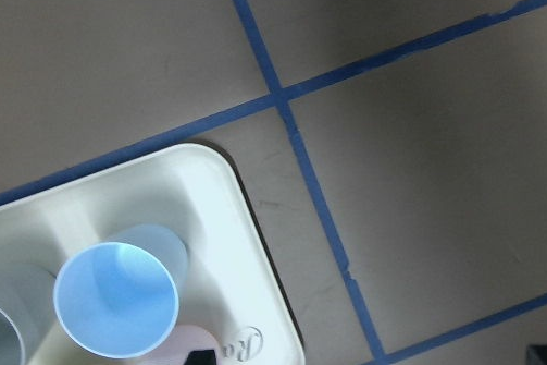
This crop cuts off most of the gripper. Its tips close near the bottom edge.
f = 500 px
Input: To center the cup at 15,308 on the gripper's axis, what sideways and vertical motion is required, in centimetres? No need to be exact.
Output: 22 centimeters left, 5 centimeters down
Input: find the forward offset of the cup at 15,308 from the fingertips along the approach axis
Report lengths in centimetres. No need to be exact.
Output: 17 centimeters
